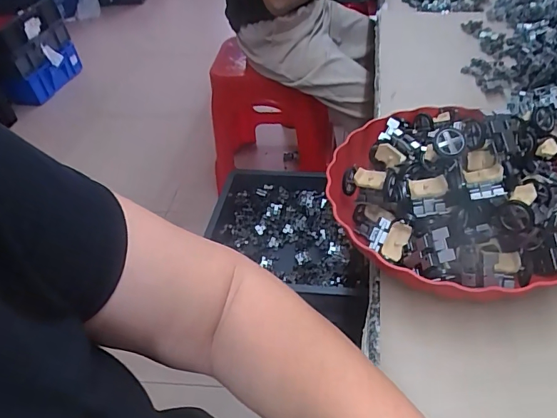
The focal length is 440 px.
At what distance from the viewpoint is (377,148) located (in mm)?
423

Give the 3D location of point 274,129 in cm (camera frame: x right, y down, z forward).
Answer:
(-1.4, -37.6, 208.9)

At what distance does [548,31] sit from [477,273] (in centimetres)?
51.0

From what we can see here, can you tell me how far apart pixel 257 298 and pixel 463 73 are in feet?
1.72

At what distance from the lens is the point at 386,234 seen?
38.8cm

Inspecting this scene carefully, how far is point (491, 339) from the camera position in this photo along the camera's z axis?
1.109 feet

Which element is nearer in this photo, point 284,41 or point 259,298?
point 259,298

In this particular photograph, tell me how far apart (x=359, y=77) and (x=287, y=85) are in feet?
0.75

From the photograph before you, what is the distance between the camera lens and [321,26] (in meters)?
1.40

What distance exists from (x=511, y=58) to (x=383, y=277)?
18.88 inches

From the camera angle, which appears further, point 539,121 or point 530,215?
point 539,121

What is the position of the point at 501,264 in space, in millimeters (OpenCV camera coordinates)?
(190, 47, 361)

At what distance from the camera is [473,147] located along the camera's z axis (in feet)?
1.27

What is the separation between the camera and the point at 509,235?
0.36m

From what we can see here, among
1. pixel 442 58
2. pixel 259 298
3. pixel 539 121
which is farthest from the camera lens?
pixel 442 58

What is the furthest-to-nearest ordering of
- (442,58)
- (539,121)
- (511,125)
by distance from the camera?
(442,58)
(539,121)
(511,125)

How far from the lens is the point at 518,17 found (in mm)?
726

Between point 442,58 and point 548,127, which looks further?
point 442,58

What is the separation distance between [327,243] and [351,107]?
40.7cm

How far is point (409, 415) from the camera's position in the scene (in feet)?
0.81

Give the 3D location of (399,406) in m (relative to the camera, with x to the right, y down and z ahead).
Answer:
(0.070, 0.114, 0.249)

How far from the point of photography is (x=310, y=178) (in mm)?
1370

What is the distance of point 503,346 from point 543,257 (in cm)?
9.0
